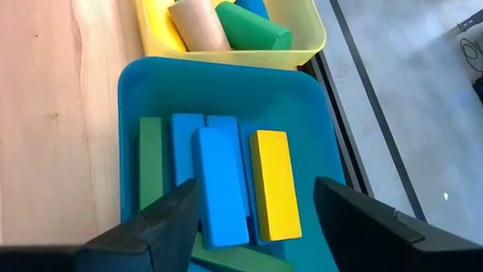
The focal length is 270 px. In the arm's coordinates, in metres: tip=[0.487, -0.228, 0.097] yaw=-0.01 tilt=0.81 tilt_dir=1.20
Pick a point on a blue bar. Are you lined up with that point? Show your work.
Blue bar: at (219, 185)
Where the gripper would land, going straight down: (210, 214)
Error right in the picture ≈ 0.005 m
Error up in the picture ≈ 0.017 m
Picture right, in the arm's axes = (cos(yaw), sin(yaw)) = (cos(-0.01), sin(-0.01)) = (1.000, -0.010)
Picture up, in the arm's axes = (-sin(yaw), cos(yaw)) = (0.010, 1.000)
Move = error right × picture right + error up × picture up = 0.005 × (1.000, -0.010) + 0.017 × (0.010, 1.000) = (0.005, 0.017) m
Goal = tip + move = (0.487, -0.228) + (0.005, 0.017) = (0.492, -0.211) m
Distance to move = √(0.005² + 0.017²) = 0.018 m
Lined up (within 0.02 m)? 0.018 < 0.02, so yes
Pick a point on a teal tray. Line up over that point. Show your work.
Teal tray: at (138, 91)
Where the gripper would land, going straight down: (210, 214)
Error right in the picture ≈ -0.052 m
Error up in the picture ≈ 0.061 m
Picture right, in the arm's axes = (cos(yaw), sin(yaw)) = (cos(-0.01), sin(-0.01)) = (1.000, -0.010)
Picture up, in the arm's axes = (-sin(yaw), cos(yaw)) = (0.010, 1.000)
Move = error right × picture right + error up × picture up = -0.052 × (1.000, -0.010) + 0.061 × (0.010, 1.000) = (-0.051, 0.062) m
Goal = tip + move = (0.487, -0.228) + (-0.051, 0.062) = (0.436, -0.166) m
Distance to move = √((-0.051)² + 0.062²) = 0.080 m
Already lined up (within 0.02 m)? 0.080 ≥ 0.02, so no
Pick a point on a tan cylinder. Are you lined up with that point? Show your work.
Tan cylinder: at (199, 26)
Where the gripper would land, going straight down: (210, 214)
Error right in the picture ≈ -0.019 m
Error up in the picture ≈ 0.119 m
Picture right, in the arm's axes = (cos(yaw), sin(yaw)) = (cos(-0.01), sin(-0.01)) = (1.000, -0.010)
Picture up, in the arm's axes = (-sin(yaw), cos(yaw)) = (0.010, 1.000)
Move = error right × picture right + error up × picture up = -0.019 × (1.000, -0.010) + 0.119 × (0.010, 1.000) = (-0.018, 0.119) m
Goal = tip + move = (0.487, -0.228) + (-0.018, 0.119) = (0.469, -0.109) m
Distance to move = √((-0.018)² + 0.119²) = 0.120 m
Lined up (within 0.02 m)? 0.120 ≥ 0.02, so no
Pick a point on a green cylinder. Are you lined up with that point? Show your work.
Green cylinder: at (253, 26)
Where the gripper would land, going straight down: (210, 214)
Error right in the picture ≈ 0.019 m
Error up in the picture ≈ 0.128 m
Picture right, in the arm's axes = (cos(yaw), sin(yaw)) = (cos(-0.01), sin(-0.01)) = (1.000, -0.010)
Picture up, in the arm's axes = (-sin(yaw), cos(yaw)) = (0.010, 1.000)
Move = error right × picture right + error up × picture up = 0.019 × (1.000, -0.010) + 0.128 × (0.010, 1.000) = (0.020, 0.128) m
Goal = tip + move = (0.487, -0.228) + (0.020, 0.128) = (0.507, -0.100) m
Distance to move = √(0.020² + 0.128²) = 0.130 m
Lined up (within 0.02 m)? 0.130 ≥ 0.02, so no
